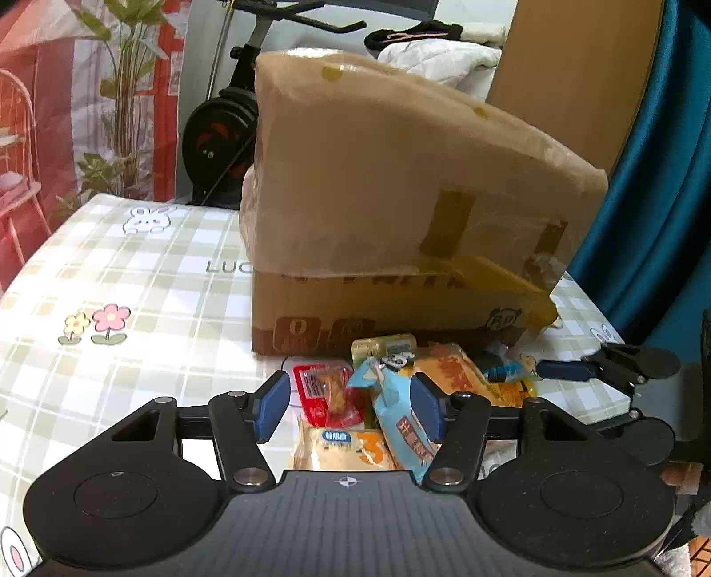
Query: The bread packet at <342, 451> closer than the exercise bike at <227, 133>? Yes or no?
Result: yes
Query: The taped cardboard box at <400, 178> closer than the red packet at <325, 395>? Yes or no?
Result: yes
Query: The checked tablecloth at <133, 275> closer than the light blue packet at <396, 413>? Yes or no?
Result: no
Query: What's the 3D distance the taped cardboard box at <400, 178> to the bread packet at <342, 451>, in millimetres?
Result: 172 millimetres
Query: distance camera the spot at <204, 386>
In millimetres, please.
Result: 239 millimetres
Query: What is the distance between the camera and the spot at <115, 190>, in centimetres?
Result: 73.6 centimetres
